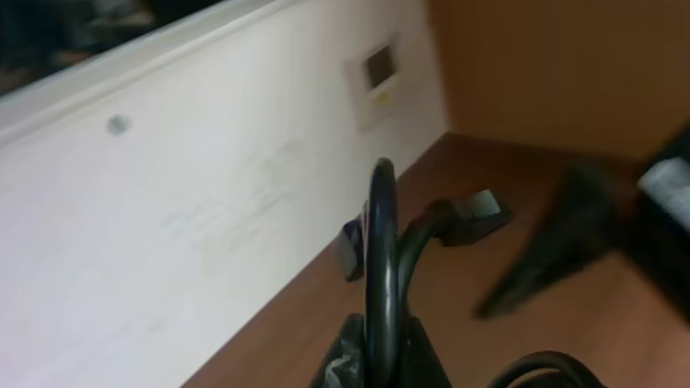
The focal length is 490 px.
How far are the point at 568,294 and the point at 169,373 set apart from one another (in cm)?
50.9

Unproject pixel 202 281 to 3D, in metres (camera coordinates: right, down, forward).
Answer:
(-0.179, 0.111, 0.647)

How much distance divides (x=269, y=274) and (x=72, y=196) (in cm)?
29.3

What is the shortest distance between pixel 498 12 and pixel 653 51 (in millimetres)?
252

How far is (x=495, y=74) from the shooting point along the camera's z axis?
2.829 ft

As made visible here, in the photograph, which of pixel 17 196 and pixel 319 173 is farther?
pixel 319 173

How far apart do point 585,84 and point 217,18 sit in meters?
0.574

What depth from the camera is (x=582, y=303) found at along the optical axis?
578 mm

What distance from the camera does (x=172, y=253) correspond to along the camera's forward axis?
60.9cm

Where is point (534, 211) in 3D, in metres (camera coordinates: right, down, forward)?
(0.295, 0.027, 0.736)

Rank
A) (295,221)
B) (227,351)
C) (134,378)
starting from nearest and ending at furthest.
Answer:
1. (134,378)
2. (227,351)
3. (295,221)

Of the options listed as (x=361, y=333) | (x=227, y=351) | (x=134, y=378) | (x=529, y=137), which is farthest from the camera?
(x=529, y=137)

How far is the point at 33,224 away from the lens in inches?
19.54

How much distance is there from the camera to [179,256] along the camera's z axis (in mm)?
616

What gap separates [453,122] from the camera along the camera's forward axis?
990mm

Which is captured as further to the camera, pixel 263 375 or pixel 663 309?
pixel 263 375

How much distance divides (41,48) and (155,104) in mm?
125

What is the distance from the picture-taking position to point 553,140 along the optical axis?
85.4cm

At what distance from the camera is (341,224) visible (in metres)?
0.823

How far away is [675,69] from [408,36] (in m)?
0.427

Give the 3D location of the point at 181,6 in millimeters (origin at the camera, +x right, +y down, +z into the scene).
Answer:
(-206, -238, 627)

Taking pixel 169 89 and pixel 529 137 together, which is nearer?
pixel 169 89

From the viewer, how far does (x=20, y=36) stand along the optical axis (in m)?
0.523
